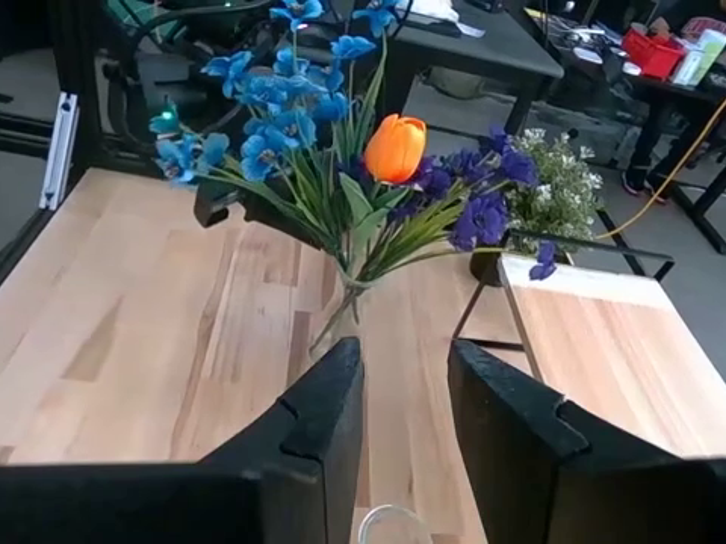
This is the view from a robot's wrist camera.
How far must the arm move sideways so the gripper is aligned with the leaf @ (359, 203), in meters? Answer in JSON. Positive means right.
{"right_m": -0.016}

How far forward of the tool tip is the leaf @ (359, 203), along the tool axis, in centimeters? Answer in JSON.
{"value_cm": 25.1}

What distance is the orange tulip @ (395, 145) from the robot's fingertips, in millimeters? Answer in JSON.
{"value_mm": 221}

